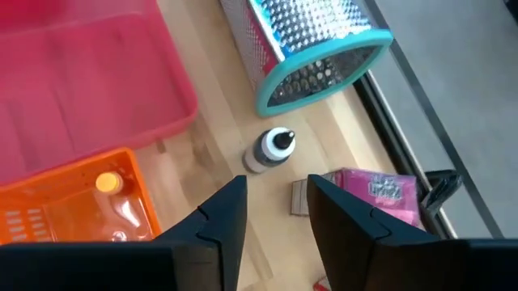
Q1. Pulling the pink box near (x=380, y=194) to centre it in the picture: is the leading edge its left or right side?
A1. Left

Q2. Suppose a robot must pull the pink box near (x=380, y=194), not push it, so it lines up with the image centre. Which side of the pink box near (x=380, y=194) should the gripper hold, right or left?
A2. Left

